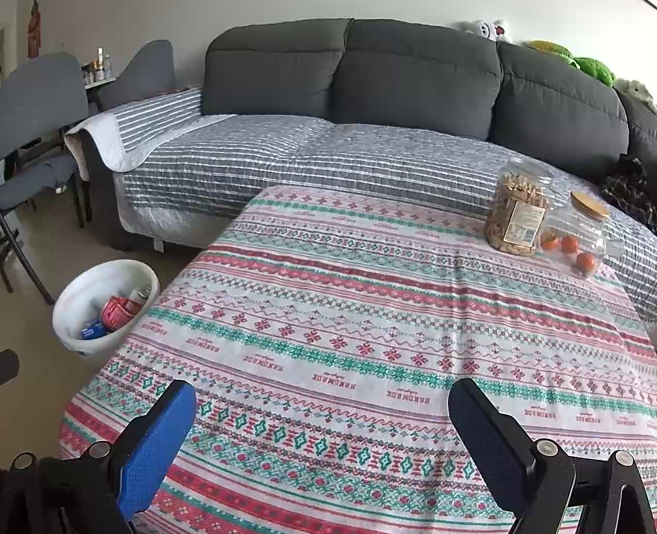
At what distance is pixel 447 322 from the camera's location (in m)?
0.345

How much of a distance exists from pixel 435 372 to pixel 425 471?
4.18 inches

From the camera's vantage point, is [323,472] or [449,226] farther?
[449,226]

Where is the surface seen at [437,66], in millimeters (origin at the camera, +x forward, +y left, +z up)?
(865, -364, 682)

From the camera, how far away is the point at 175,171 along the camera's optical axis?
72.6 cm

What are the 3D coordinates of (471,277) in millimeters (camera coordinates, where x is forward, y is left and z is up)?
(412, -201, -12)

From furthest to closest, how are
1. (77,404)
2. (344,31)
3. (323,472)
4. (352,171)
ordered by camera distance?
1. (344,31)
2. (352,171)
3. (77,404)
4. (323,472)

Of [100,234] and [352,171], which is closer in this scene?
[352,171]

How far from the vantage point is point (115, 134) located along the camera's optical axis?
2.466 ft

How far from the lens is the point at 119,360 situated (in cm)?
27.8

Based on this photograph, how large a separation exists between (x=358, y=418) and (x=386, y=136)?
815mm

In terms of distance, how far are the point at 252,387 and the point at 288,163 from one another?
523mm

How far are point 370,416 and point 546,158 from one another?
41.81 inches

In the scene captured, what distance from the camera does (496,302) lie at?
1.215 feet

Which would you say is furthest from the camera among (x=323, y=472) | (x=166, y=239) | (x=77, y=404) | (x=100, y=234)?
(x=100, y=234)

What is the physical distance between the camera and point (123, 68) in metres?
1.304

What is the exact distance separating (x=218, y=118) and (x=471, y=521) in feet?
4.130

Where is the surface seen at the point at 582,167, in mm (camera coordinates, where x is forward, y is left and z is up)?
(810, -889, 374)

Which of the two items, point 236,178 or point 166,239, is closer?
point 236,178

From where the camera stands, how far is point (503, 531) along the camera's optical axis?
0.149 m

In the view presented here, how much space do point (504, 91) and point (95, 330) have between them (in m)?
1.276

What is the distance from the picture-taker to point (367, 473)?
0.205 m

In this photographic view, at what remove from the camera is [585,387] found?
0.834 ft
